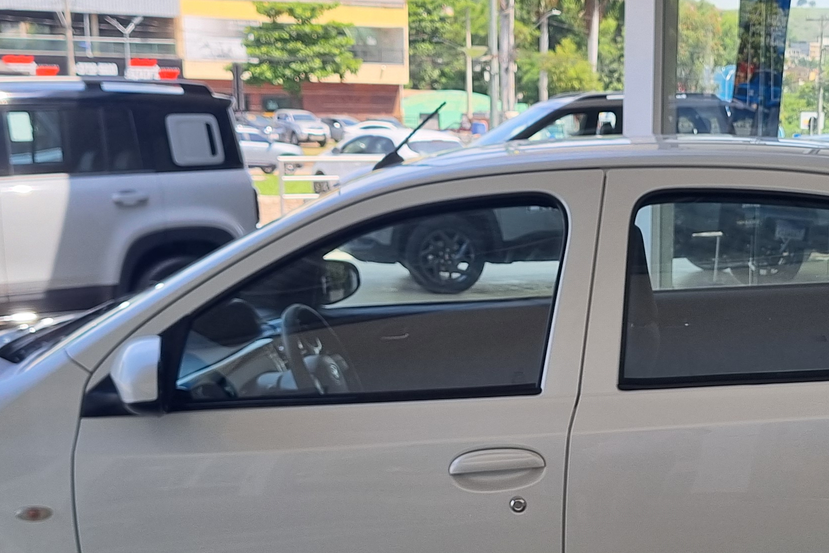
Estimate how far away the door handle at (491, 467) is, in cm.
310.3
